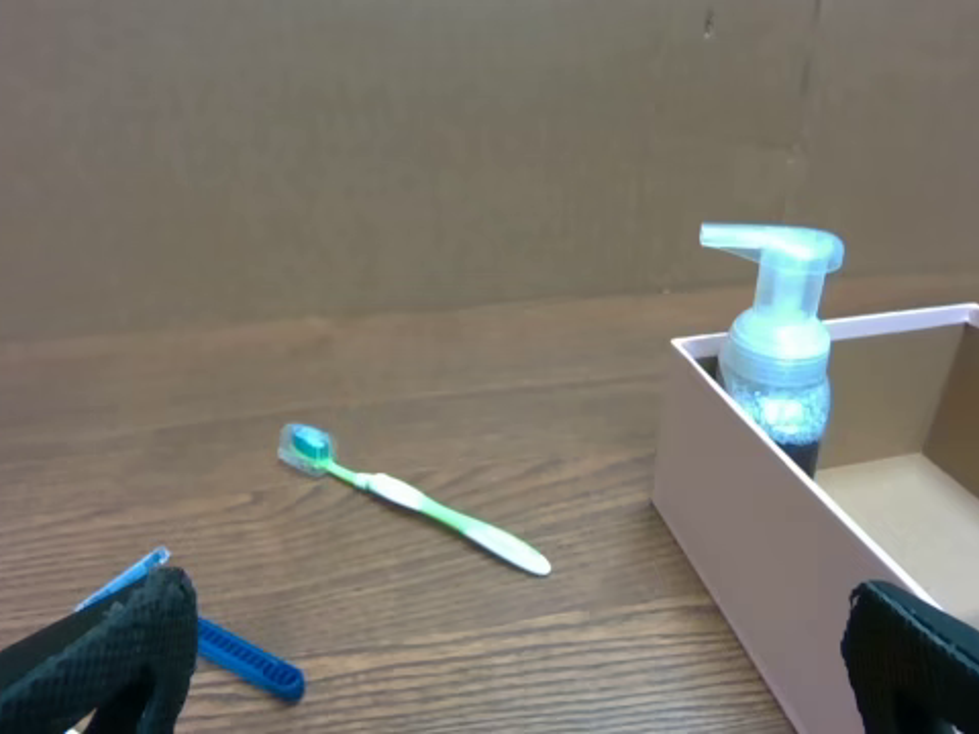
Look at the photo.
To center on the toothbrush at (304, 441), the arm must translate left.
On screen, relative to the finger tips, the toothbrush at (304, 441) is higher.
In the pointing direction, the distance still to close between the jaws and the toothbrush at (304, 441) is 26.3 cm.
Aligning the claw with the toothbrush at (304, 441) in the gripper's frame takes 13.2 cm left and 13.9 cm down.
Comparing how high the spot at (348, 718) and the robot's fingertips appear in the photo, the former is lower.
